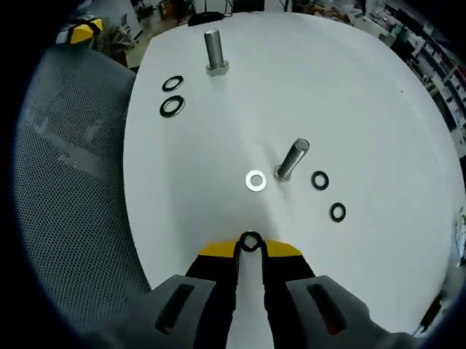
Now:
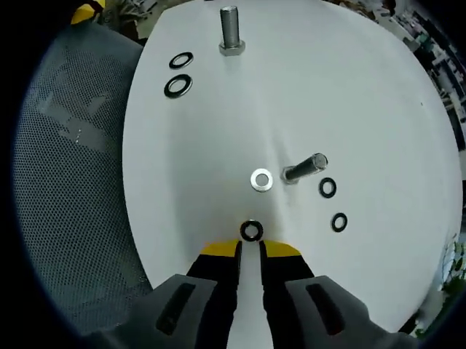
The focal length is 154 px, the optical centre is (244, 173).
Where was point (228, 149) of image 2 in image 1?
[221, 156]
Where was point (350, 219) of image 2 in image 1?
[347, 208]
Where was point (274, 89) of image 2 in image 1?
[258, 100]
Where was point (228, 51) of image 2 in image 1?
[214, 71]
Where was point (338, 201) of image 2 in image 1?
[332, 191]
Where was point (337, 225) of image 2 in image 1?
[336, 215]
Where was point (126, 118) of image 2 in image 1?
[125, 138]
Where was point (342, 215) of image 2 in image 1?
[340, 205]
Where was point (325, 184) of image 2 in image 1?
[316, 177]
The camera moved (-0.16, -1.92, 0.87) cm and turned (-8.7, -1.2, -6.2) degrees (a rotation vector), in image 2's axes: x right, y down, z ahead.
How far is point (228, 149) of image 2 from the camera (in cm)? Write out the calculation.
In image 1: (221, 156)
Lens distortion: small
Corrected for the turn = (221, 156) rotated by (8.7, 1.2, 6.2) degrees = (227, 130)
Disparity in y = 130 - 149 = -19 px
Pixels from centre = 130 - 173 = -43 px
Depth = (focal length * move down - pixels from centre * move ahead) / disparity = (154 * (-1.92) - (-43) * 0.87) / (-19) = (-295.68 - (-37.41)) / (-19) = -258.27 / (-19) = 13.6 cm
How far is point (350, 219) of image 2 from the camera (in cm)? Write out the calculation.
In image 1: (347, 208)
Lens distortion: too large to triangulate
Depth by eye ≈ 12.6 cm
